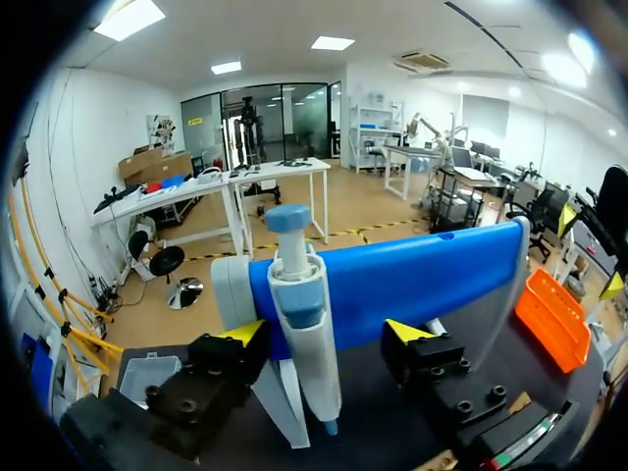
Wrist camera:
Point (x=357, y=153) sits 405 cm from the camera.
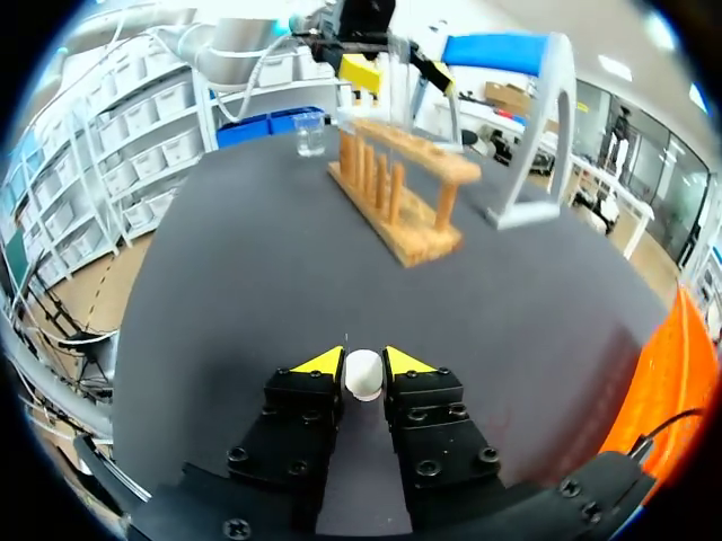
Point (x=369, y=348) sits 15 cm from the camera.
